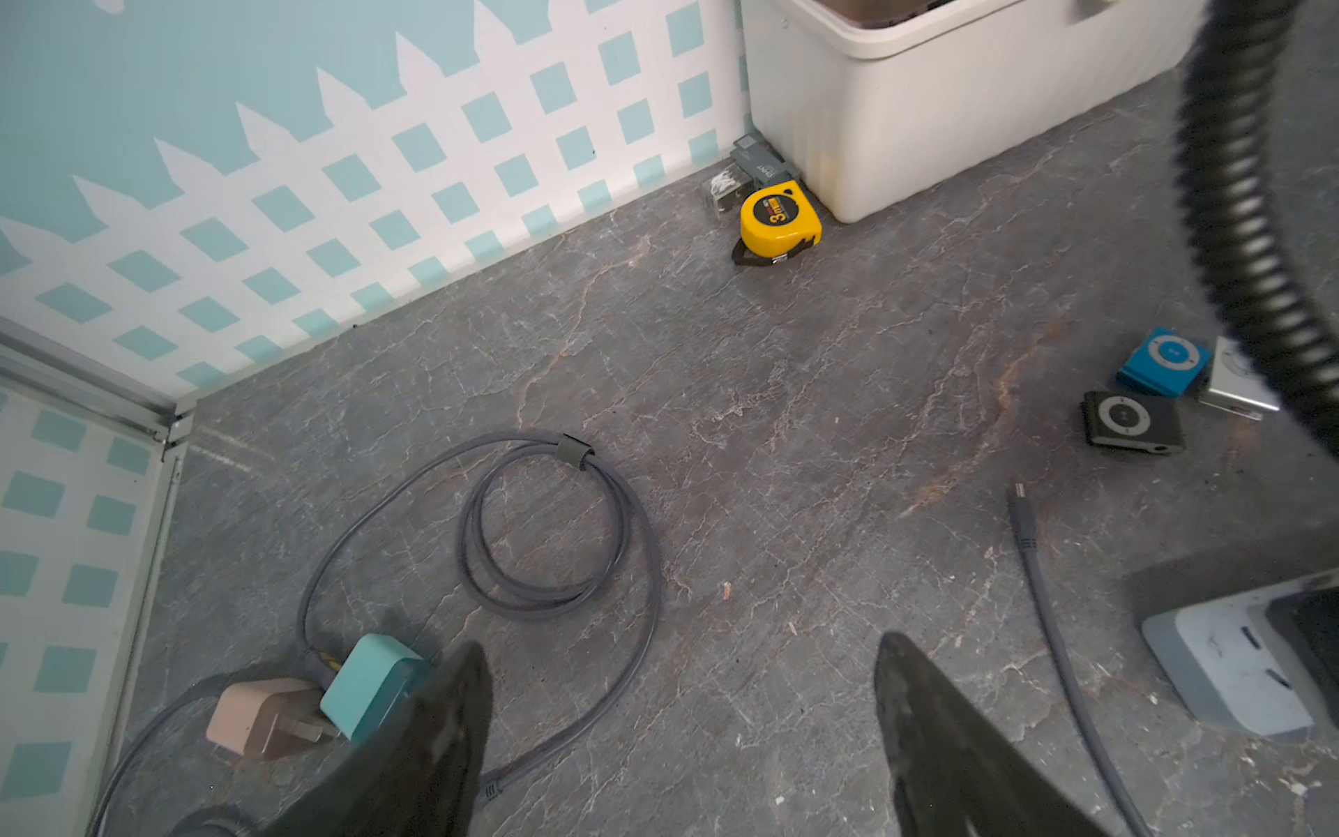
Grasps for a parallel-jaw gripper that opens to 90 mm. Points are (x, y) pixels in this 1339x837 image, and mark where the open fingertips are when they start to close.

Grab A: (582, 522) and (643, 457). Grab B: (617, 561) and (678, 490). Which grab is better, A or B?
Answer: A

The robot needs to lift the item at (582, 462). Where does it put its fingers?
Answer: [[587, 501], [628, 460]]

